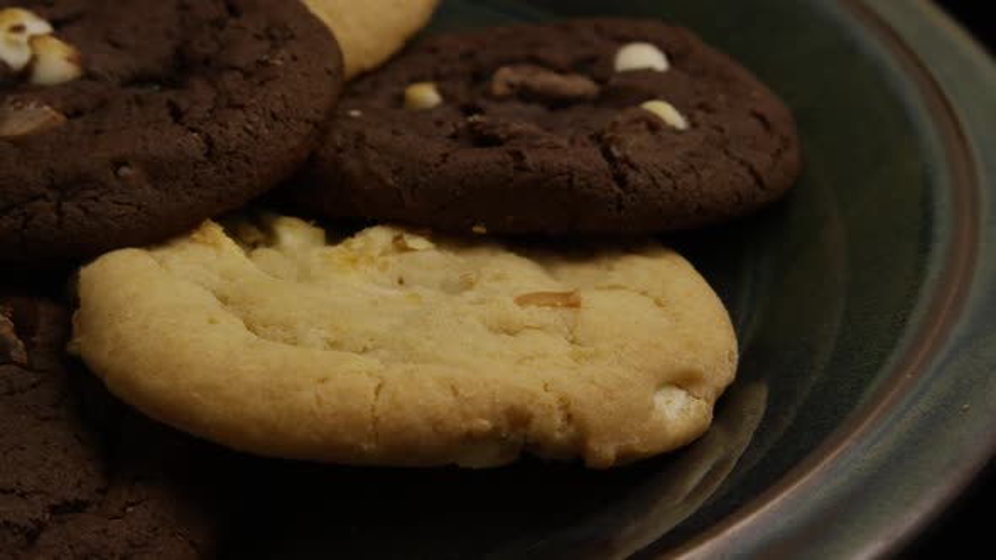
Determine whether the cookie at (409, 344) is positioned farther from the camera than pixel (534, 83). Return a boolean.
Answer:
False
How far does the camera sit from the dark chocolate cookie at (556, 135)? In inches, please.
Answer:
About 8.7 inches.
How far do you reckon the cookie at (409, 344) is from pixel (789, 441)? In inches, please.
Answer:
About 1.8 inches.
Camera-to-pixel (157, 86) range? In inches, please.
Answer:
About 8.7 inches.
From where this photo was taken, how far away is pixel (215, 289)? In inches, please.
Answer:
About 8.1 inches.
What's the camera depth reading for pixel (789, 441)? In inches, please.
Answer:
About 8.0 inches.
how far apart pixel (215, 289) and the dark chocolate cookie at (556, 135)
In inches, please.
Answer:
About 1.9 inches.
